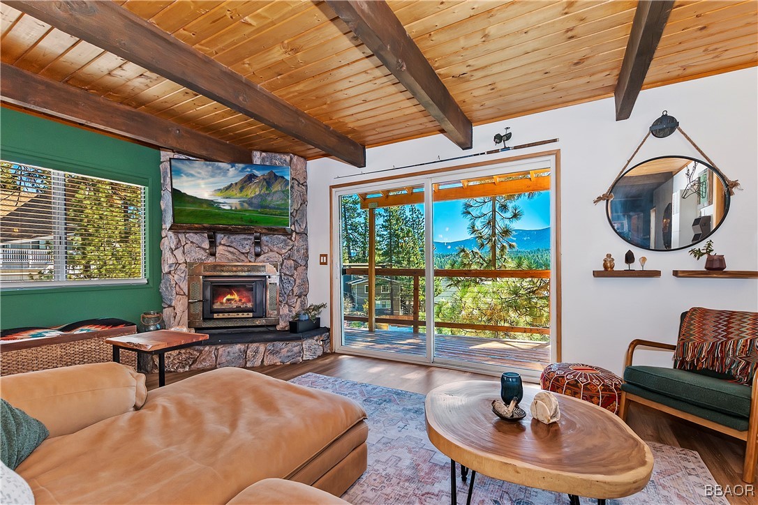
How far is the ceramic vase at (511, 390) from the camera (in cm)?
160.5
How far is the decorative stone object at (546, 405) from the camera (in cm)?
153.1
